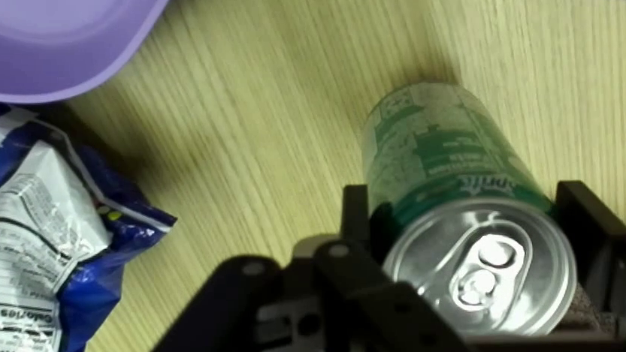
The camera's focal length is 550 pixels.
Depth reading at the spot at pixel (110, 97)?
About 26.0 centimetres.

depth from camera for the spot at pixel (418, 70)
Maybe 24.6 centimetres.

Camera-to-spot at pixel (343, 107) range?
The spot at pixel (343, 107) sits about 25.7 centimetres away.

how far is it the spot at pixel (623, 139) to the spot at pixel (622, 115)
They're about 1.4 centimetres apart.

